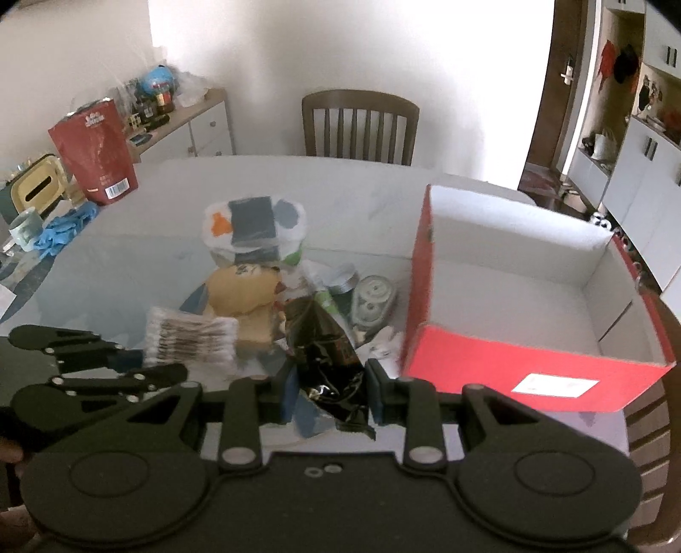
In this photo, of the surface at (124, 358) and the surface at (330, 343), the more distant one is the surface at (124, 358).
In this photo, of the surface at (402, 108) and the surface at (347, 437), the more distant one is the surface at (402, 108).
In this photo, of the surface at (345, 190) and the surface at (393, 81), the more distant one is the surface at (393, 81).
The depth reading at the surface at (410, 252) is 0.429 m.
